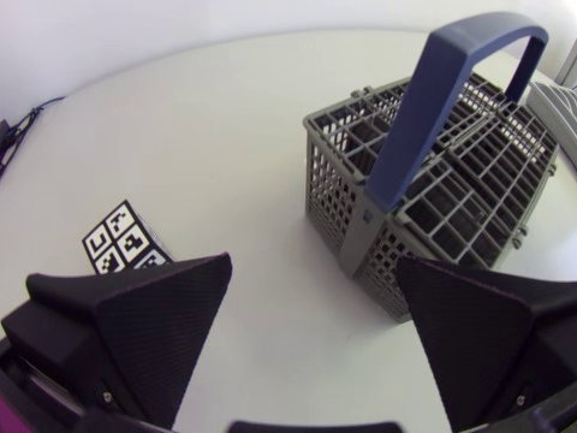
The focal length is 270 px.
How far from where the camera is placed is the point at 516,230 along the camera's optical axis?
12.1 cm

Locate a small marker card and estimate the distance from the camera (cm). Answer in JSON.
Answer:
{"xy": [123, 236], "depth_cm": 19.4}

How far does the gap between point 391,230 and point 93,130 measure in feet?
1.532

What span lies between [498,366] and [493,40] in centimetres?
10.9

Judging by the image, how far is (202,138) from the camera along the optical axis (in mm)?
328

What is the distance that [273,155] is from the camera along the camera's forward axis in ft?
1.018

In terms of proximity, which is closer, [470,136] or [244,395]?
[470,136]

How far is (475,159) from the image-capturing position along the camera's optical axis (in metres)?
0.157

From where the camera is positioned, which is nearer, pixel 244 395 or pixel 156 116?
pixel 244 395

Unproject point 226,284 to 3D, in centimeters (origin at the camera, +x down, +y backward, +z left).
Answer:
(2.7, -10.5, 2.5)

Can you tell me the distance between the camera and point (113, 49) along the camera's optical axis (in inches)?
16.12

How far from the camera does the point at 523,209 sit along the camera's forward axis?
4.94 inches

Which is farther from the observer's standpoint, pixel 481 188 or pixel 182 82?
pixel 182 82

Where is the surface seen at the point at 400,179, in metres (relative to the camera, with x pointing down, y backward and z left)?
(-0.016, -0.114, -0.050)

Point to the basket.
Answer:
(446,191)

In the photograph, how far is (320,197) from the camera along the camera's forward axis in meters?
0.210

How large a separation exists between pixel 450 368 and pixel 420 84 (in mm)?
97

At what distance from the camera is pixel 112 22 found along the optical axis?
1.167 feet

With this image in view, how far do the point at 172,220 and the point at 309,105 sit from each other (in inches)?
9.29
